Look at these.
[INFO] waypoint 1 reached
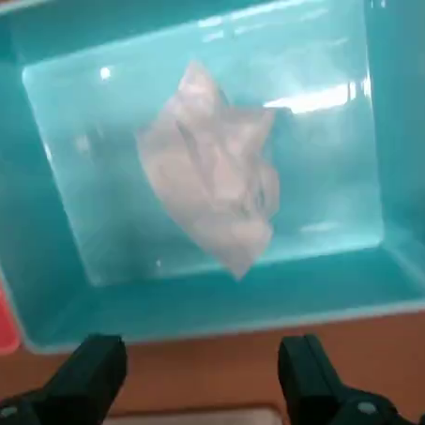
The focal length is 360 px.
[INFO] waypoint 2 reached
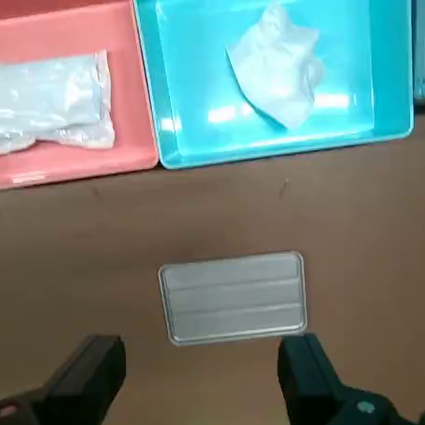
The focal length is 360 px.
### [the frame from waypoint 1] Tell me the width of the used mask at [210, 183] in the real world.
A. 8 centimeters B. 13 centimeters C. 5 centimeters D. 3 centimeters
B. 13 centimeters

